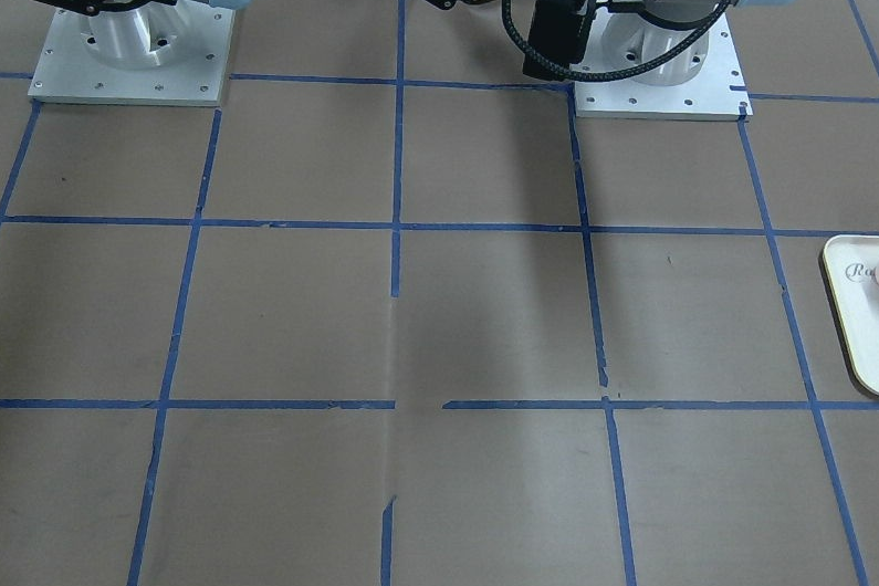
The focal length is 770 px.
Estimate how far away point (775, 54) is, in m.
1.157
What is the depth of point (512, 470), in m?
0.824
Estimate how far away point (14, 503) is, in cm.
78.0
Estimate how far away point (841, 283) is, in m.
0.951
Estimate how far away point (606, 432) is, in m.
0.846
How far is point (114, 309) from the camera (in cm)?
89.9
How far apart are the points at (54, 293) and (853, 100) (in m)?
1.101
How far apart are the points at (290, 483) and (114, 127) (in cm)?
55.9
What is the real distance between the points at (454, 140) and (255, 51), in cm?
32.8
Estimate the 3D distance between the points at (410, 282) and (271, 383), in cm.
20.3
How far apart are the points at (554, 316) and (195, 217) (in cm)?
46.4
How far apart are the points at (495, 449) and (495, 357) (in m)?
0.109
